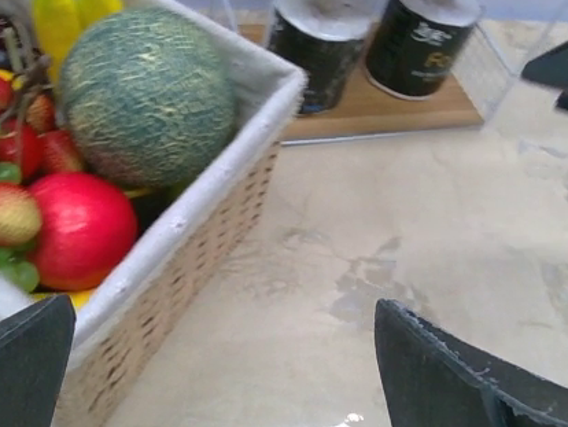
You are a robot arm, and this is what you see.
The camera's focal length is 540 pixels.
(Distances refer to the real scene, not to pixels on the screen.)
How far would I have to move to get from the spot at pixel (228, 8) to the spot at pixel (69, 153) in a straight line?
The direct distance between the spot at pixel (228, 8) and the spot at pixel (69, 153) works out to 29 cm.
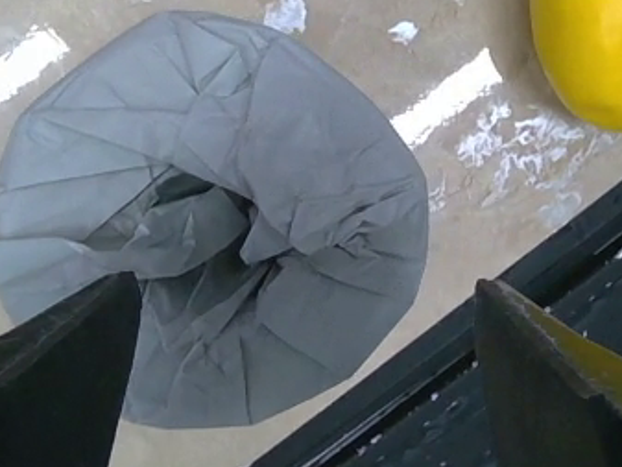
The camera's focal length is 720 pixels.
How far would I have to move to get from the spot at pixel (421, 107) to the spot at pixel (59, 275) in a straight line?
The direct distance between the spot at pixel (421, 107) and the spot at pixel (59, 275) works out to 17 cm.
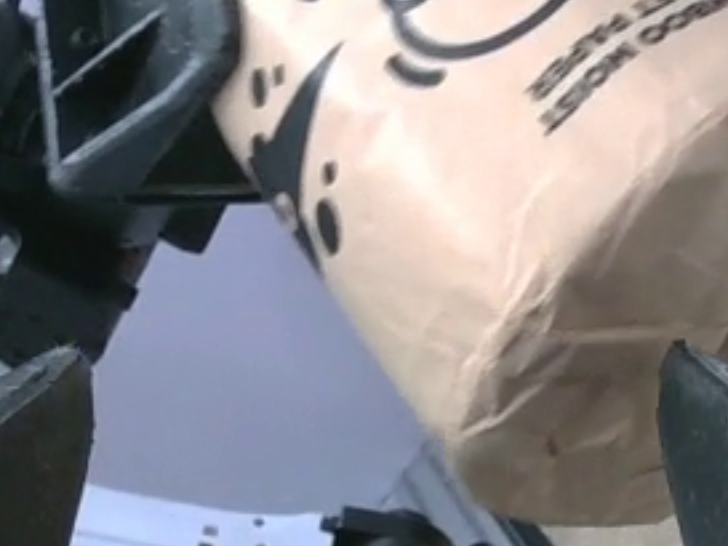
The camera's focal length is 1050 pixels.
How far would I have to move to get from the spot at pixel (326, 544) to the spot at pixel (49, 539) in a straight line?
The direct distance between the spot at pixel (326, 544) and the spot at pixel (49, 539) works out to 46 cm.
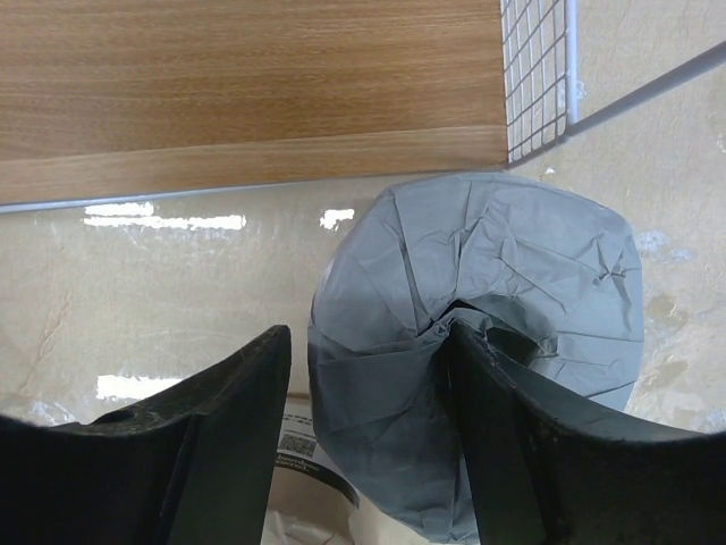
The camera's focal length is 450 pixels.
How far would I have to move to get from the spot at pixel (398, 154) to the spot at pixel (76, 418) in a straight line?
The direct distance between the spot at pixel (398, 154) and the spot at pixel (76, 418) works out to 22 cm.
